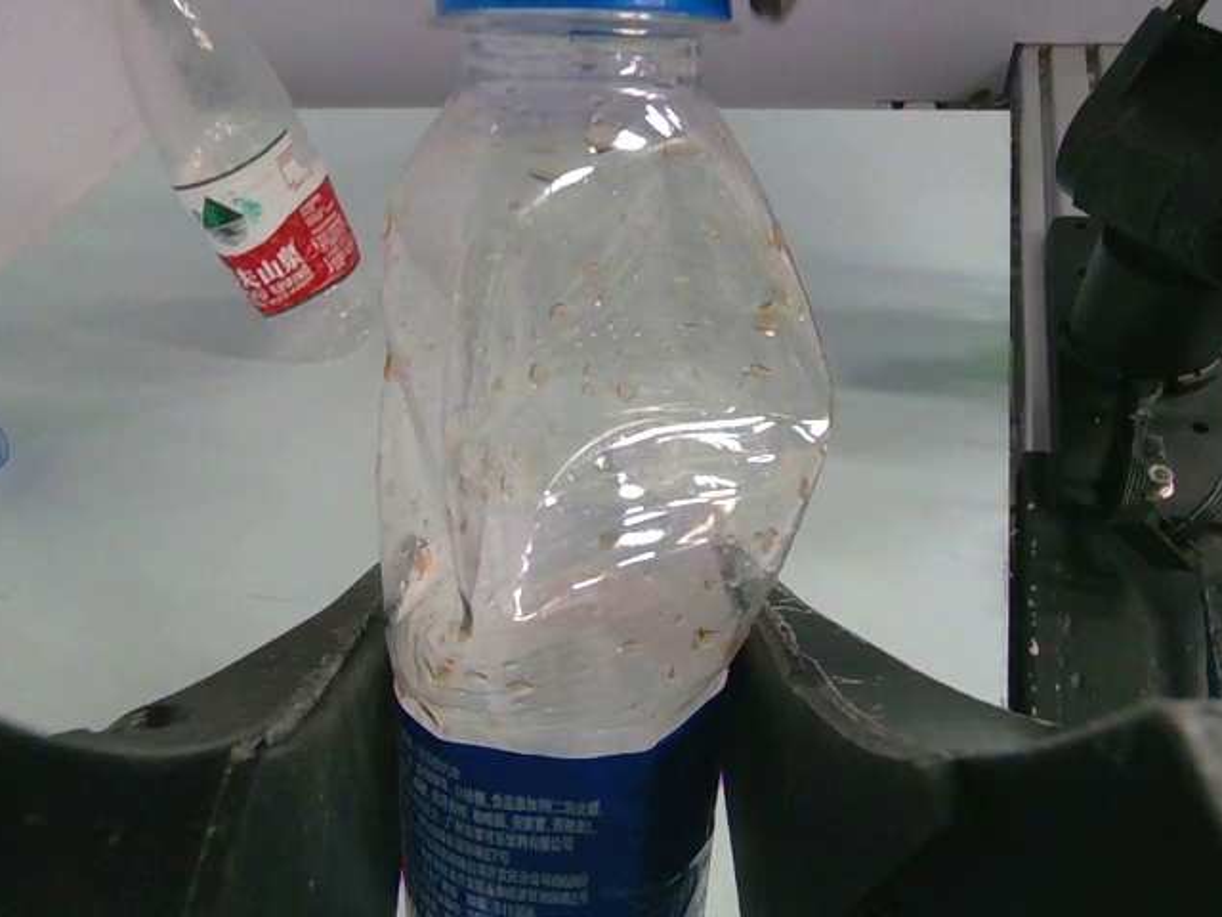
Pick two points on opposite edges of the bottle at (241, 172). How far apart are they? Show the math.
Actual size ≈ 7.1 cm
Opposite edges: (181, 203), (308, 138)
Size in the image = √((308 − 181)² + (203 − 138)²) = 143 px
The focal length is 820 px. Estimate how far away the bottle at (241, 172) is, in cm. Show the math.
Distance = focal length × actual size / size in the image = 820 × 7.1 / 143 = 40.7 cm
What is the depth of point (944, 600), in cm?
32.9
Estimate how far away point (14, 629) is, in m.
0.39
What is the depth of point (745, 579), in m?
0.09
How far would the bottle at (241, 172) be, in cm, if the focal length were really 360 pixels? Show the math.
Distance = focal length × actual size / size in the image = 360 × 7.1 / 143 = 17.9 cm
